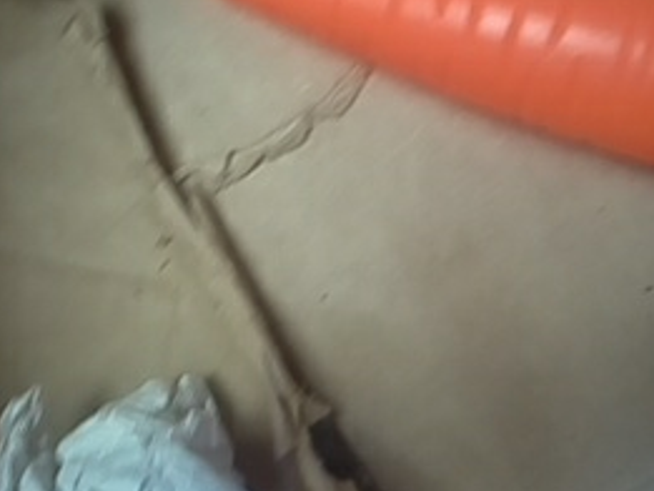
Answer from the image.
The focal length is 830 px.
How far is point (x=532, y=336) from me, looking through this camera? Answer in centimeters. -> 13.5 centimeters.
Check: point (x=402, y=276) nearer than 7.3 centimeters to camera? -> No.
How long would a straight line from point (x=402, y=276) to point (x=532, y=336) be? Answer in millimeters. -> 24 millimeters.
